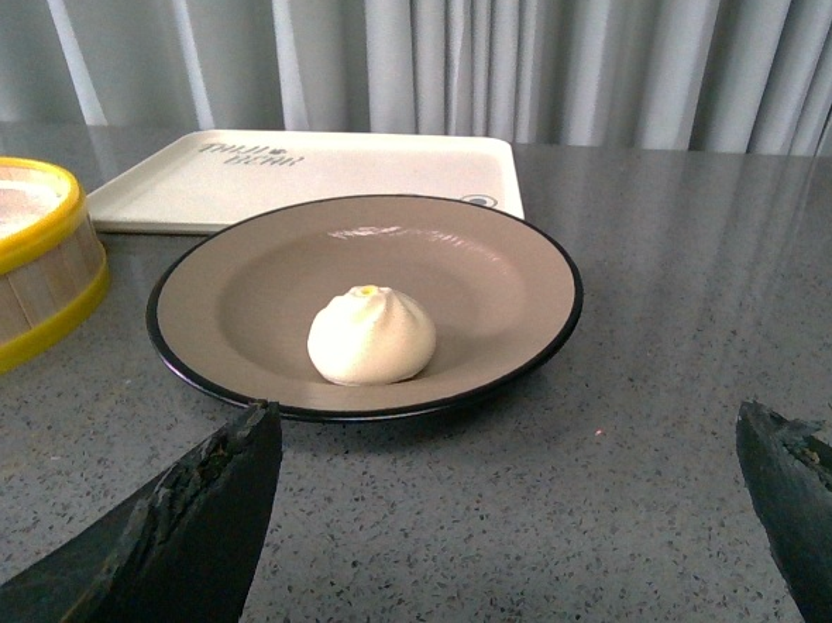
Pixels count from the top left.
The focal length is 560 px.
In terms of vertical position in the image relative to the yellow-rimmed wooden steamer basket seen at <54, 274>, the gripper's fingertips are further down.
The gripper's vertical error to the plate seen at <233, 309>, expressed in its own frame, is 9.6 cm down.
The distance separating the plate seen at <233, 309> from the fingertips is 25.1 cm.
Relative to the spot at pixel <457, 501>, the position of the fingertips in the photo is higher.
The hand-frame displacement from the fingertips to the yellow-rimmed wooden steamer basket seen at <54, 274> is 24.2 cm left, 8.5 cm down and 21.1 cm forward.
